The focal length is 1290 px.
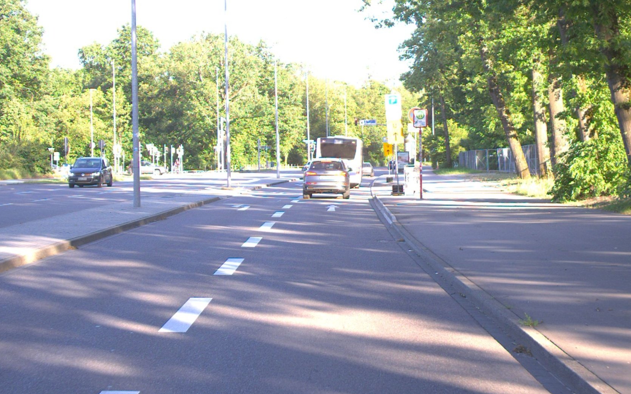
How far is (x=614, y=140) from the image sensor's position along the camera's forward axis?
117 feet

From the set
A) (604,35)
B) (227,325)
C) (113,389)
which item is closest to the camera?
(113,389)

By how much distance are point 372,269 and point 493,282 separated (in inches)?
130

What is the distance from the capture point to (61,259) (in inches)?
742

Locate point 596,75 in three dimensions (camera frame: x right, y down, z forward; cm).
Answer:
(800, -342, 3668)

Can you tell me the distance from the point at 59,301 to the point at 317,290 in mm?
3170

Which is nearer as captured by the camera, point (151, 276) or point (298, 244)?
point (151, 276)

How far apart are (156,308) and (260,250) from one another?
8.23m

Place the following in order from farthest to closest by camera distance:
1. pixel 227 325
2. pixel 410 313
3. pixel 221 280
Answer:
pixel 221 280 > pixel 410 313 > pixel 227 325

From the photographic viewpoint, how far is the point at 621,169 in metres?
36.0

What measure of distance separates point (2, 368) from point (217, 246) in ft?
42.6

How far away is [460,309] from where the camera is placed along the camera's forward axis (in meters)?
13.3

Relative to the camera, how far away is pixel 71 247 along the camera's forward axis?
839 inches

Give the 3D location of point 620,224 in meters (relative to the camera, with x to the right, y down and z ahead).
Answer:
(5.67, 0.50, 24.04)

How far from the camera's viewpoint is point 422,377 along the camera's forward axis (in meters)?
9.19

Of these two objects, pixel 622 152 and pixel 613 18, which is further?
pixel 622 152

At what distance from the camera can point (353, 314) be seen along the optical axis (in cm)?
1286

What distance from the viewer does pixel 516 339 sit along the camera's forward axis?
11.3 m

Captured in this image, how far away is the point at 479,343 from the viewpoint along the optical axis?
35.8 ft

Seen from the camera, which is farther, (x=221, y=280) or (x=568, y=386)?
(x=221, y=280)

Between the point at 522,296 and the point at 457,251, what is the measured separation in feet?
21.1

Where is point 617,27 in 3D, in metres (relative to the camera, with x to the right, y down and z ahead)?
(7.44, -4.14, 31.72)

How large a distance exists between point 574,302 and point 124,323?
171 inches
